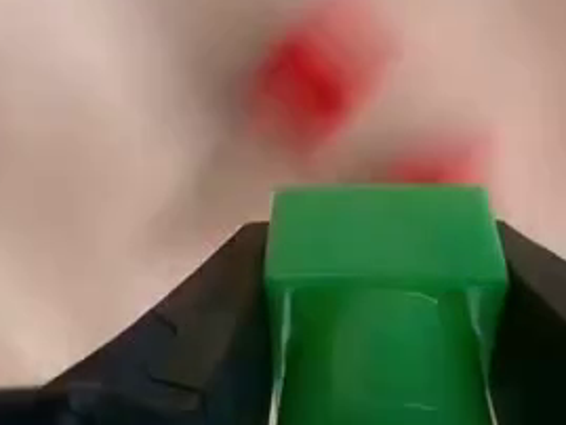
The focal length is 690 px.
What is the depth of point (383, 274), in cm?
8.3
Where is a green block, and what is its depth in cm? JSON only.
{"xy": [383, 312], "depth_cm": 8.2}
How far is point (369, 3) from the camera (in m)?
0.234
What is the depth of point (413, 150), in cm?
23.9
